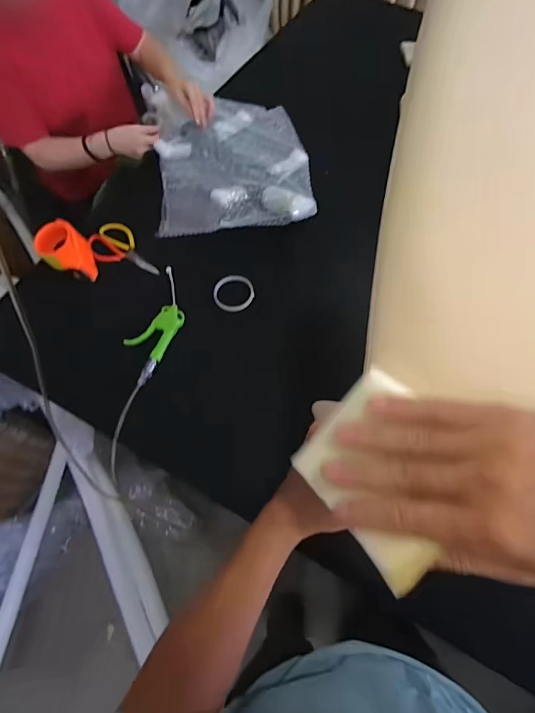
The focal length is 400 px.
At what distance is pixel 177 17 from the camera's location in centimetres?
161.5

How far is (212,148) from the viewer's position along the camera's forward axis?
1.00 m

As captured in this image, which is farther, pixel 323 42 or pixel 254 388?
pixel 323 42

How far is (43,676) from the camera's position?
1.24 m

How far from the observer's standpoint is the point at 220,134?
101.3 cm

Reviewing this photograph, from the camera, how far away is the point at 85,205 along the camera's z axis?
1230 mm

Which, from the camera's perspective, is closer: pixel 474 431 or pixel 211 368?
pixel 474 431

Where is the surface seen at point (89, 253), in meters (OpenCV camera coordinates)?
(-0.383, -0.226, 0.897)

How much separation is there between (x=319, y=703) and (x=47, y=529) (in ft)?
3.03

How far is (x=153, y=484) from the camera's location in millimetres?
1295

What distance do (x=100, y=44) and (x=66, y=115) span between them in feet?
0.64

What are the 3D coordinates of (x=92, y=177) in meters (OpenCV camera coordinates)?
(-0.504, -0.523, 1.195)

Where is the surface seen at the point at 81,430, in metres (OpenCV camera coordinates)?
(-0.488, 0.195, 1.106)

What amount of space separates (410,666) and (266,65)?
230.6cm

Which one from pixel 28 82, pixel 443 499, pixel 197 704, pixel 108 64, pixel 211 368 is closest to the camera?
pixel 443 499

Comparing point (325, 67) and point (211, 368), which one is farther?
point (325, 67)

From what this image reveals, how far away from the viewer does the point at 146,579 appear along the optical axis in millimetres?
1256

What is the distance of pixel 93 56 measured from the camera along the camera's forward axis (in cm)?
104.0

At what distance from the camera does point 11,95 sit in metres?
0.96

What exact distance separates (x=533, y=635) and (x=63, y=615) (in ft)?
4.49

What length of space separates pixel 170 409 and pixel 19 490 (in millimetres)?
807

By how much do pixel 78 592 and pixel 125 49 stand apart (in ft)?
5.06

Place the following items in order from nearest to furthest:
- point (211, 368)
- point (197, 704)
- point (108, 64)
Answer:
point (197, 704) → point (211, 368) → point (108, 64)
